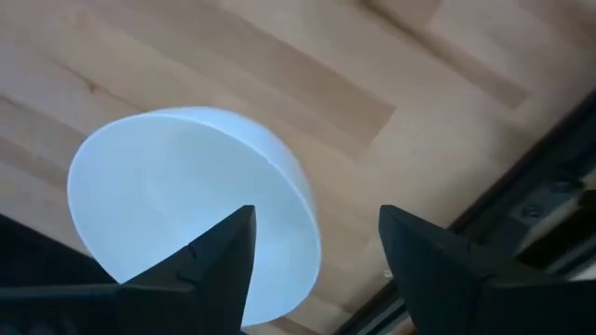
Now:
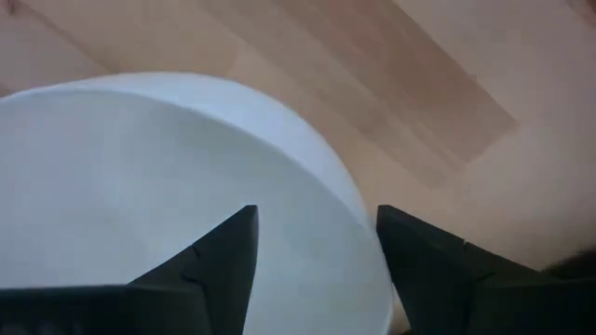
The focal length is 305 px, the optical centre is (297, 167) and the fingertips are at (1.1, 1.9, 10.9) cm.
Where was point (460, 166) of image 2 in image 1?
[367, 145]
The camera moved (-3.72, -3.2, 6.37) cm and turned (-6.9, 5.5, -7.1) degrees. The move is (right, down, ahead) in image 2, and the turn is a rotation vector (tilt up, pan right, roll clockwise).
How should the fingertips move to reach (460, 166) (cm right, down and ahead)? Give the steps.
Match in image 1: (367, 145)
Lens distortion: small
Without the rotation = (367, 145) rotated by (6.9, -5.5, 7.1) degrees = (342, 115)
Parallax in x = 342 - 460 = -118 px
Pixels from centre = 342 - 297 = 45 px
Depth = (focal length * move right - pixels from centre * move ahead) / parallax = (305 * (-3.72) - 45 * 6.37) / (-118) = (-1134.6 - 286.65) / (-118) = -1421.25 / (-118) = 12.0 cm
Right of the camera = (x - centre x) * depth / focal length = (460 - 297) * 12.0 / 305 = 6.4 cm
Down from the camera = (y - centre y) * depth / focal length = (166 - 167) * 12.0 / 305 = 0.0 cm
From the fingertips = (right, down, depth) - fingertips = (6.4, 0.0, 12.0) - (1.1, 1.9, 10.9) = (5.3, -1.9, 1.1) cm
Between the fingers? no
